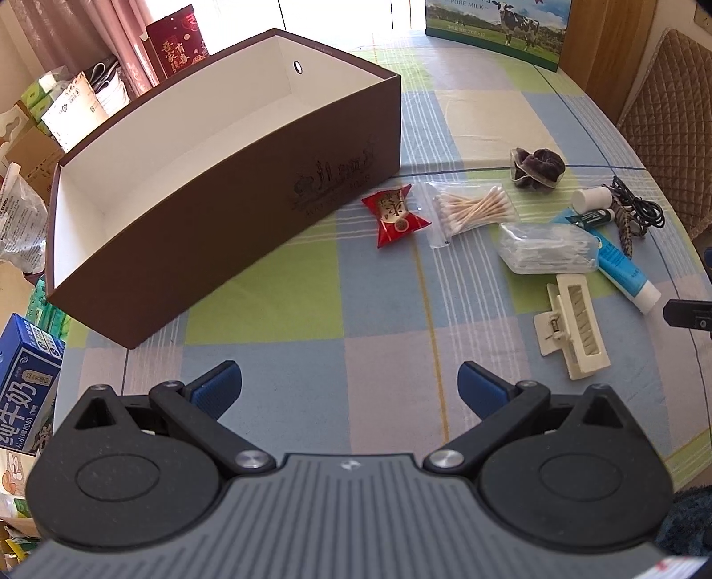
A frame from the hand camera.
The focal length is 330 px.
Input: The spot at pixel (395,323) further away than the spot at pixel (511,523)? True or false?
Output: True.
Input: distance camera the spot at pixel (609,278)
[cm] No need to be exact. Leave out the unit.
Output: 25
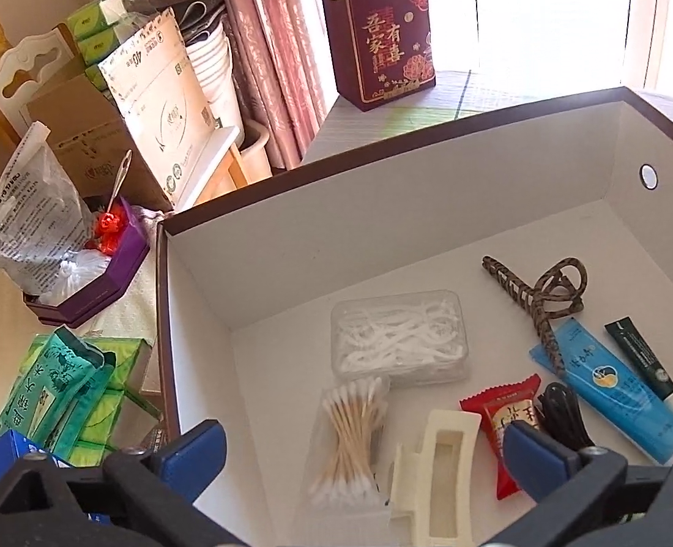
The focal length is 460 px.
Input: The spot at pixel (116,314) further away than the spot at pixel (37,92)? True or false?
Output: False.
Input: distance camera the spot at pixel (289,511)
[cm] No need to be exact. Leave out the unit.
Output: 25
